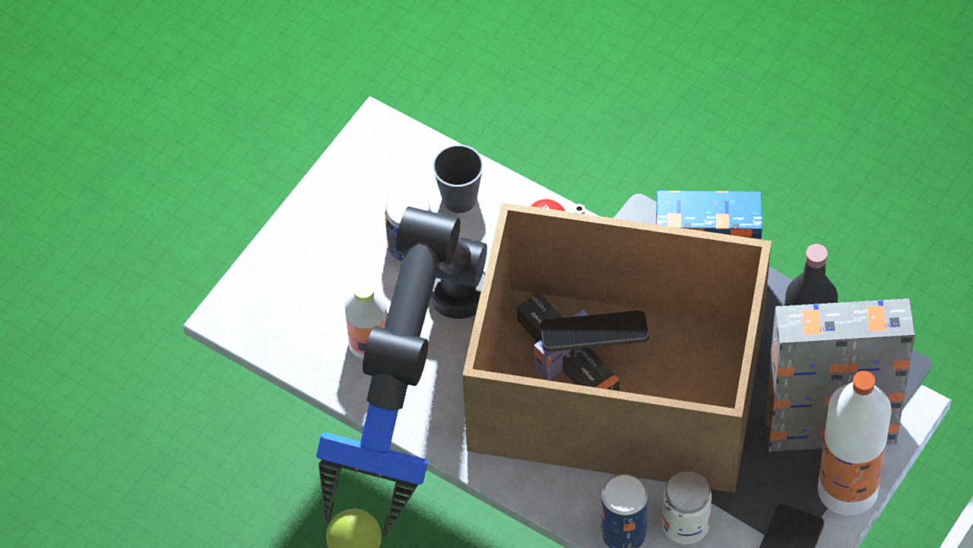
Work out how far the phone at <594, 330> is from the camera's viewpoint.
Roughly 15.5 ft.
Farther one, the jar at <686, 508> or the spot at <338, 30>?
The spot at <338, 30>.
whether the spot at <376, 392> is farther from the viewer than the spot at <554, 185>
No.
What distance separates the bottle at <363, 315> from the camera?
Roughly 15.5 ft.
Need the closer of the spot at <902, 545> and the spot at <683, 522> to the camera.
The spot at <683, 522>.
